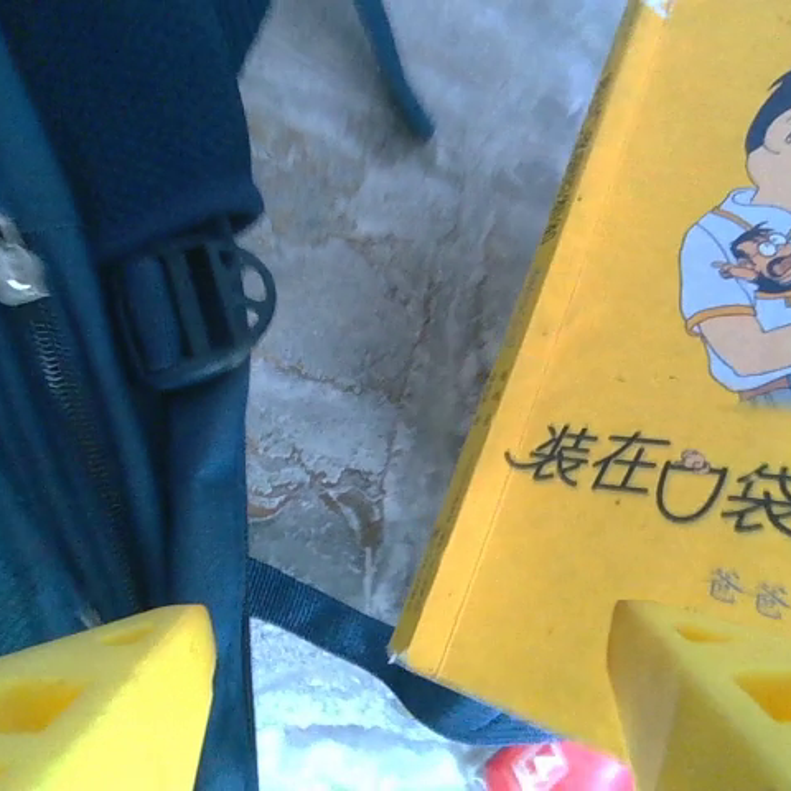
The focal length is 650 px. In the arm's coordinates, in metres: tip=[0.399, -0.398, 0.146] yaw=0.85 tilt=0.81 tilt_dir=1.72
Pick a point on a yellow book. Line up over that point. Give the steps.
Yellow book: pixel (692, 440)
Going straight down, the gripper lands at: (236, 579)
Gap right in the picture ≈ 0.081 m
Gap up in the picture ≈ 0.032 m
Picture right, in the arm's axes = (cos(yaw), sin(yaw)) = (cos(0.85), sin(0.85)) = (0.660, 0.751)
Picture up, in the arm's axes = (-sin(yaw), cos(yaw)) = (-0.751, 0.660)
Move = gap right × picture right + gap up × picture up = 0.081 × (0.660, 0.751) + 0.032 × (-0.751, 0.660) = (0.029, 0.082) m
Goal = tip + move = (0.399, -0.398) + (0.029, 0.082) = (0.428, -0.316) m
Length of the move = √(0.029² + 0.082²) = 0.087 m
Already lined up (within 0.02 m)? 0.087 ≥ 0.02, so no
